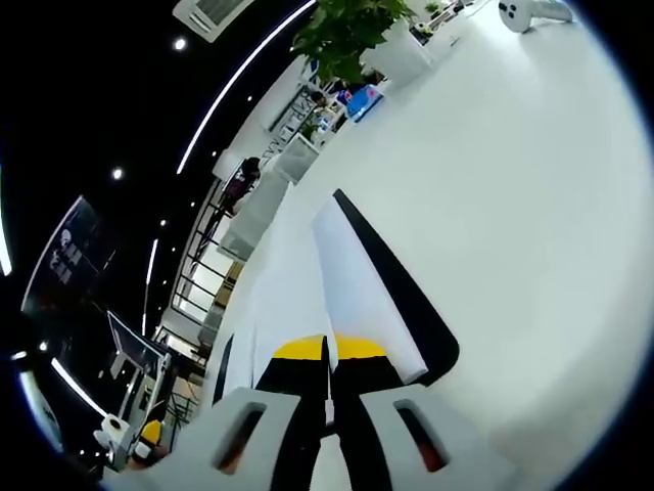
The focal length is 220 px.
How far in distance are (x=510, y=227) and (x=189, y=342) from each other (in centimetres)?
639.5

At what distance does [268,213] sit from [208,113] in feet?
9.460

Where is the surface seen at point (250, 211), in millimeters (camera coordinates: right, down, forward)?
(-479, -194, 1270)

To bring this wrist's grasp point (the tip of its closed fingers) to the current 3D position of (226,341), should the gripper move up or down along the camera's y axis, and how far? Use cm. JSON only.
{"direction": "down", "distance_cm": 21.8}

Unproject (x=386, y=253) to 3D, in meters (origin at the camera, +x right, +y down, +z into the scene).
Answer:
(0.040, 0.007, 0.142)

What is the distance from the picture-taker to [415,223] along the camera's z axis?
133 millimetres

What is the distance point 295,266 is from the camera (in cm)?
30.4

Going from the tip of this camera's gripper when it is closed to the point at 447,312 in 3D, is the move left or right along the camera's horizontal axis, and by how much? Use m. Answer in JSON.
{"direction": "right", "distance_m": 0.041}

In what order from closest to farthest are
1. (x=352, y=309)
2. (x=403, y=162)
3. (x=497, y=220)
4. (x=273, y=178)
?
(x=497, y=220)
(x=352, y=309)
(x=403, y=162)
(x=273, y=178)

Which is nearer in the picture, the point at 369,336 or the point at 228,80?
the point at 369,336

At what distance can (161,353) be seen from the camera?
1.455 feet

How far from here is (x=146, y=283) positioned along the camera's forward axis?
360.4cm

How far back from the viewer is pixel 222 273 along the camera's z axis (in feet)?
16.642

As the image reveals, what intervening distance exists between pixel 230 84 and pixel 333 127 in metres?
1.961

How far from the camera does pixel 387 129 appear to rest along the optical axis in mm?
301

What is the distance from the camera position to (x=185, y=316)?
4.517 m

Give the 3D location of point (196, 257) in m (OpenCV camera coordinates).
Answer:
(-3.405, 0.384, 4.847)

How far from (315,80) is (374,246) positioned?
5265mm

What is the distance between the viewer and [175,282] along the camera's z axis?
4615 millimetres

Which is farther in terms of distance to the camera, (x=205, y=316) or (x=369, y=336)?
(x=205, y=316)

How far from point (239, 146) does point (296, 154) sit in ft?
11.434

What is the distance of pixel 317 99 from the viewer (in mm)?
3395

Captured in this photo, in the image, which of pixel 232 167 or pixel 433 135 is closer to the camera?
pixel 433 135

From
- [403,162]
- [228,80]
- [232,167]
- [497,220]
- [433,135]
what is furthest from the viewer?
[232,167]

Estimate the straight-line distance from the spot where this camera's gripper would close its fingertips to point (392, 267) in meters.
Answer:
0.049

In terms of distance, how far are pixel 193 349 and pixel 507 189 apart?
6.441 metres

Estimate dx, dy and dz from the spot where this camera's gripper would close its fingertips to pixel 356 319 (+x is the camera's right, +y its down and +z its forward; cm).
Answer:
(0.6, -0.7, 0.0)
